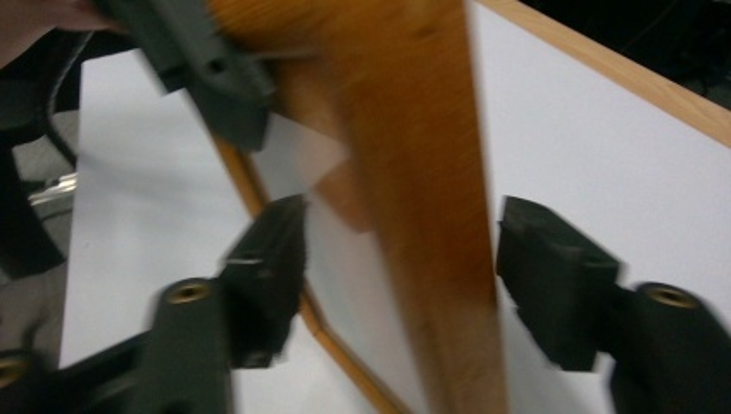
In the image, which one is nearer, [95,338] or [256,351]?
[256,351]

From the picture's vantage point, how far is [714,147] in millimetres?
312

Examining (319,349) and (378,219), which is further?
(319,349)

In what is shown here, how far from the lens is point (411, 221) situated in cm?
6.8

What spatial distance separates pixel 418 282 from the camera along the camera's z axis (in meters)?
0.074

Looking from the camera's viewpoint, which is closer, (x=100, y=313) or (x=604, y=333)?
(x=604, y=333)

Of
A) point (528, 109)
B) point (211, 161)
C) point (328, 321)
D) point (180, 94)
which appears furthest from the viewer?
point (180, 94)

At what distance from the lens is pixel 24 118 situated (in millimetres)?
345

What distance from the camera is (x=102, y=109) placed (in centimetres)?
37.3

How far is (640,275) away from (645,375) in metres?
0.222

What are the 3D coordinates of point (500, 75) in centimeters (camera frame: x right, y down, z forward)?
(14.4, -13.9, 39.6)

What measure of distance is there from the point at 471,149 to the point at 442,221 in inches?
0.57

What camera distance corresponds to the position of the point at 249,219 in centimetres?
27.2

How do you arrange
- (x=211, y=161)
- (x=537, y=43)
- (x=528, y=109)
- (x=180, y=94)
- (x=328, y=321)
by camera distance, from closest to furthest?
(x=328, y=321) → (x=211, y=161) → (x=528, y=109) → (x=180, y=94) → (x=537, y=43)

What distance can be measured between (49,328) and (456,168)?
1.101 feet

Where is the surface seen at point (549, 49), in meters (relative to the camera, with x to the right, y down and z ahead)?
(0.215, -0.183, 0.434)

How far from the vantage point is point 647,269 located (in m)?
0.235

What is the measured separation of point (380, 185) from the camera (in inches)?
2.51

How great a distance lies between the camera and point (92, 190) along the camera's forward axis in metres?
0.297

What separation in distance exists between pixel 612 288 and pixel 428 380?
4.8 centimetres

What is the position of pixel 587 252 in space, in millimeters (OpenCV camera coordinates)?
(40, 8, 68)

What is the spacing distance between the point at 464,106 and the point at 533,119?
316 mm
